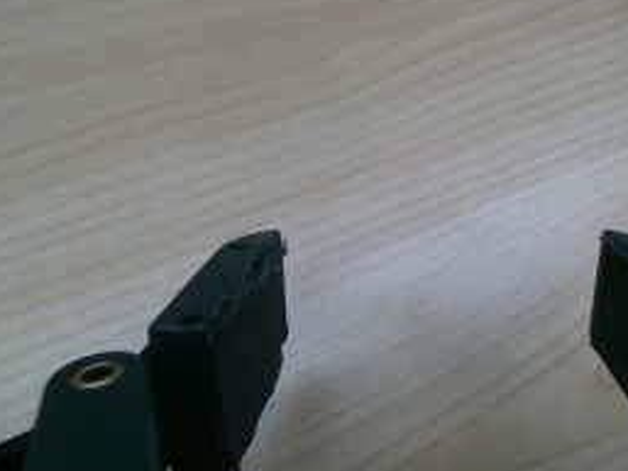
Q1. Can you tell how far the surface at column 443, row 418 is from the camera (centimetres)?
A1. 11.3cm.

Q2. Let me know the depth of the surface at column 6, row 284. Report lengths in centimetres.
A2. 13.9cm.

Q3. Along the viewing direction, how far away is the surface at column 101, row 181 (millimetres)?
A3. 155mm.

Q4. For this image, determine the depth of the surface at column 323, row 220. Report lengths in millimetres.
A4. 143mm.

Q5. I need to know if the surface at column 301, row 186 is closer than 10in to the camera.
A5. Yes.

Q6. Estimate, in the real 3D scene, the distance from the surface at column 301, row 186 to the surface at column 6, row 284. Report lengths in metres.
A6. 0.076m.

